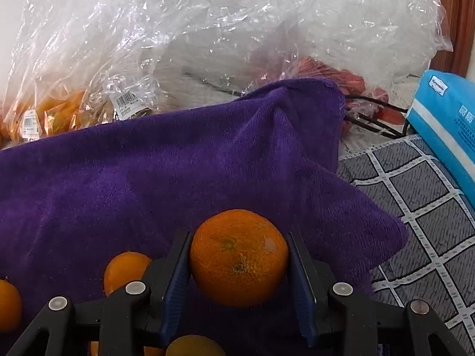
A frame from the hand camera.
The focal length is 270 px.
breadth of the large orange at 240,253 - 3.9 centimeters.
